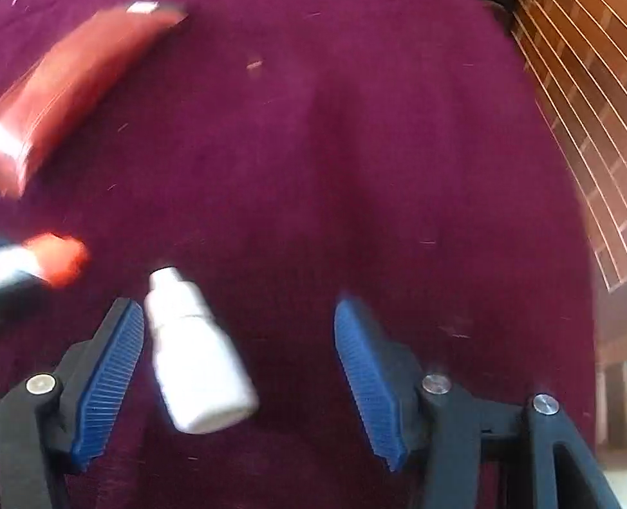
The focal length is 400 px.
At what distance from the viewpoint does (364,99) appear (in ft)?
0.64

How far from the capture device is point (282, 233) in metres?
0.16

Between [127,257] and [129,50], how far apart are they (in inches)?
5.51

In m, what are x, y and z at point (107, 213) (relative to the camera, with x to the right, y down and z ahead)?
(-0.098, -0.018, 0.171)

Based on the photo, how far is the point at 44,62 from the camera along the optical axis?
0.19 m

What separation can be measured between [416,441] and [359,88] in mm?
177

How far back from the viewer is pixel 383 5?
0.23 metres

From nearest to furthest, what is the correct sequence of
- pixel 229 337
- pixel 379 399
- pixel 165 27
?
pixel 379 399 < pixel 229 337 < pixel 165 27

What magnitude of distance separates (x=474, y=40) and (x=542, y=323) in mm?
173

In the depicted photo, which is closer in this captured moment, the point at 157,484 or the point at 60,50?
the point at 157,484

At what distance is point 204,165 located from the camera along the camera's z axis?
180mm

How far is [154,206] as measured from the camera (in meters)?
0.17

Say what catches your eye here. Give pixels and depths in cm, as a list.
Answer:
- small white dropper bottle (196, 356): 11.1 cm

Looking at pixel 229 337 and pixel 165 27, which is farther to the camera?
pixel 165 27

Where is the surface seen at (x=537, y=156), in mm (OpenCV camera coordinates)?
(117, -45, 175)

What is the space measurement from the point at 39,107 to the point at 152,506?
0.21 meters

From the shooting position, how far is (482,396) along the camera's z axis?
13.5cm

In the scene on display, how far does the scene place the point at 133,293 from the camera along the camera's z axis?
0.15 meters
